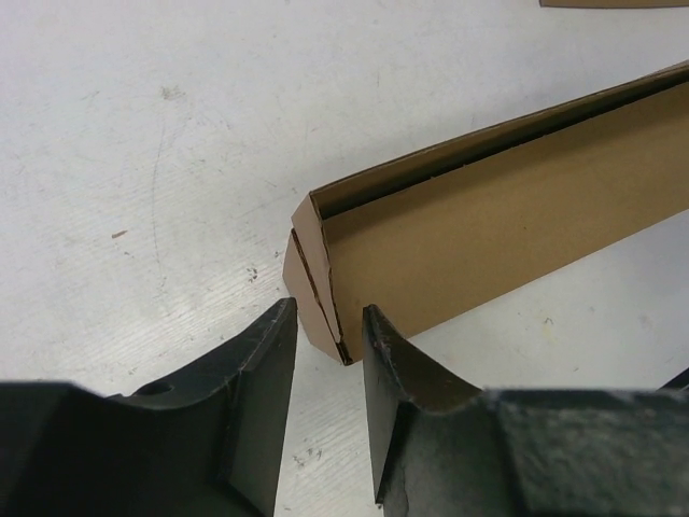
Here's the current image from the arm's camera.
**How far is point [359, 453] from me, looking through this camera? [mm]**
approximately 338 millimeters

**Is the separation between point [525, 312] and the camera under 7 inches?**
no

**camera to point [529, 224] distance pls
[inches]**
approximately 7.5 inches

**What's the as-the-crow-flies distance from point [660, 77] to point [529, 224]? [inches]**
approximately 3.9 inches

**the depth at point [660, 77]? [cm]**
approximately 20.0 centimeters

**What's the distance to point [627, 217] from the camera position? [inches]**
approximately 7.9 inches

